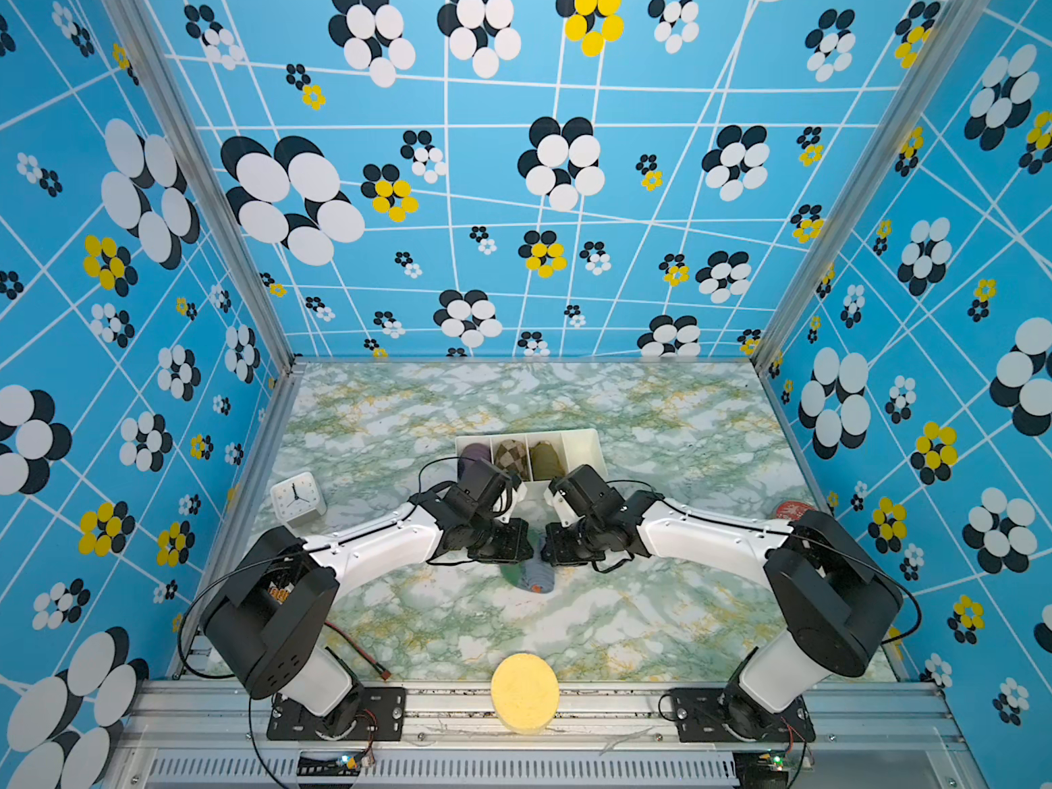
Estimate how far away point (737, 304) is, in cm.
113.7
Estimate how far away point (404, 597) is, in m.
0.870
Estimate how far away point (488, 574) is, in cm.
89.3
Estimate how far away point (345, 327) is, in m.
1.189
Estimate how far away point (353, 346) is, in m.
1.234
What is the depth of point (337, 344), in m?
1.235
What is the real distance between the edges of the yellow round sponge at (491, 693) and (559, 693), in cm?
10.2
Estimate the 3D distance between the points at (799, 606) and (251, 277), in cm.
109.1
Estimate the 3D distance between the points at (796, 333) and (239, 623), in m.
1.194
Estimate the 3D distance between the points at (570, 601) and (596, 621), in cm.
5.2
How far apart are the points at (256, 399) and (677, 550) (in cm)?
96.5
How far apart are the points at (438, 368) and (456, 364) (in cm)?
4.4
